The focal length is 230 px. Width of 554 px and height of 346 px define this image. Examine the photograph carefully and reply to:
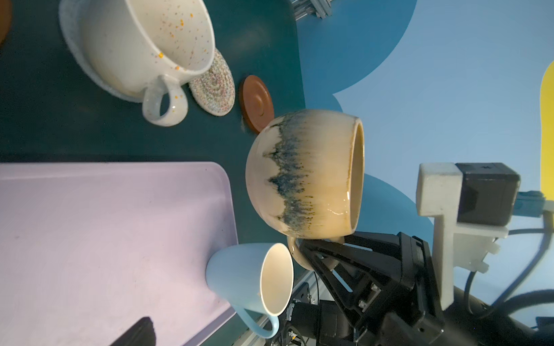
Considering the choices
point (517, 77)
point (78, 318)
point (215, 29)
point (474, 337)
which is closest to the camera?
point (474, 337)

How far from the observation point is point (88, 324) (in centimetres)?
18.4

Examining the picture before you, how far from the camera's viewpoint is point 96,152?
215 mm

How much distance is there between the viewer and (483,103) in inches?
21.99

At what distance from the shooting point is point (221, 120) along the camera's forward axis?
37.4 centimetres

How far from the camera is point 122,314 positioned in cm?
20.8

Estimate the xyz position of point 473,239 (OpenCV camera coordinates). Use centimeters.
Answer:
(11.8, 3.8, 13.9)

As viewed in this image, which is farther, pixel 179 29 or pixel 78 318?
pixel 179 29

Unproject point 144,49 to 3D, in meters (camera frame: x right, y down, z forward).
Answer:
(-0.107, -0.092, 0.185)

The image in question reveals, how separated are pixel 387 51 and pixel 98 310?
2.482ft

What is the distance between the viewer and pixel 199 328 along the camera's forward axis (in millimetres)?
282

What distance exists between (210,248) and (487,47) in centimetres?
70.9

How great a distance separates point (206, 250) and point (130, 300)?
0.107 m

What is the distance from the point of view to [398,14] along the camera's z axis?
24.46 inches

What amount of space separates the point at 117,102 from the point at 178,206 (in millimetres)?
125

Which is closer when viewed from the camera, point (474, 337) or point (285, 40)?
point (474, 337)

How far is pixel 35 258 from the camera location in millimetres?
164

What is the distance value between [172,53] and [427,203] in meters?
0.288

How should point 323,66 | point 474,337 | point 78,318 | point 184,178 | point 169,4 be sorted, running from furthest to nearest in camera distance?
1. point 323,66
2. point 184,178
3. point 169,4
4. point 78,318
5. point 474,337

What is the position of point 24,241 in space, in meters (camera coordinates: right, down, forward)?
(-0.194, 0.048, 0.161)

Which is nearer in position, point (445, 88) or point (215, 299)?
point (215, 299)

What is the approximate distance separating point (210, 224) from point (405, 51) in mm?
629

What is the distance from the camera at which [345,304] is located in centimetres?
19.0
